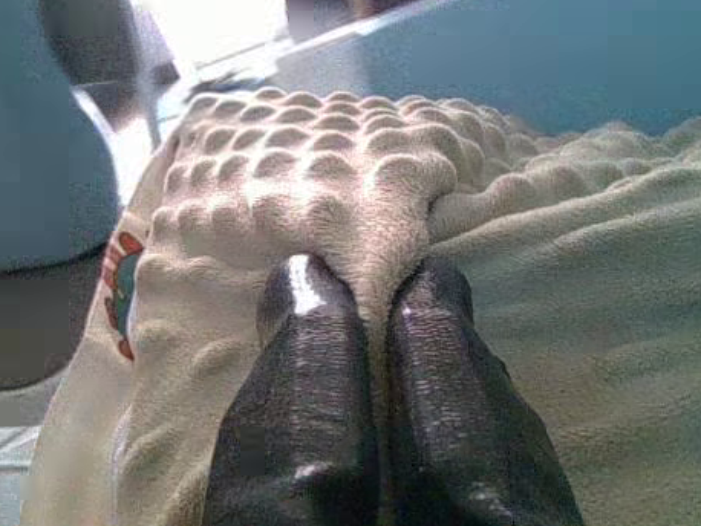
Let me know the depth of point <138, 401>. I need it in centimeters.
11.1 cm.
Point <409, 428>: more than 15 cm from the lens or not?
No.
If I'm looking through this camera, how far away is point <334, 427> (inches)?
2.4 in.
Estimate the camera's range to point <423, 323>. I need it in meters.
0.077 m.
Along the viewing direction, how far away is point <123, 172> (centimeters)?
74.1 cm.
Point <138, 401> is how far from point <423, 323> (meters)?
0.060 m.
